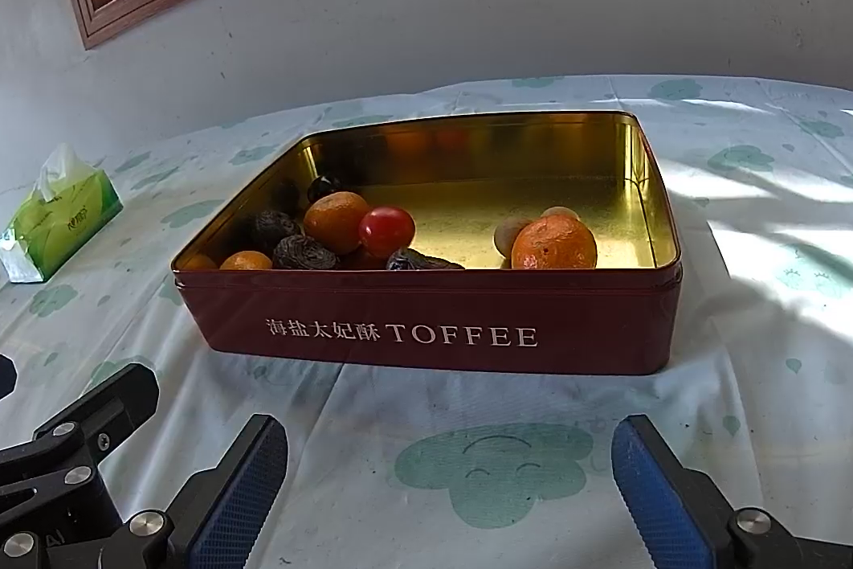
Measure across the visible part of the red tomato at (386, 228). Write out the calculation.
Actual span ≈ 3.1 cm
Edges: (361, 243), (410, 216)
Span in pixels = √((410 − 361)² + (243 − 216)²) = 56 px
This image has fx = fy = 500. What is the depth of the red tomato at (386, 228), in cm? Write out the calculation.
Distance = focal length × actual span / span in pixels = 500 × 3.1 / 56 = 27.7 cm
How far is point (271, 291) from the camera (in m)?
0.199
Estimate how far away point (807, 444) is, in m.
0.142
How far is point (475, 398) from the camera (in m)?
0.193
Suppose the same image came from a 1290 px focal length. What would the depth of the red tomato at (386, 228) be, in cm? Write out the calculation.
Distance = focal length × actual span / span in pixels = 1290 × 3.1 / 56 = 71.4 cm
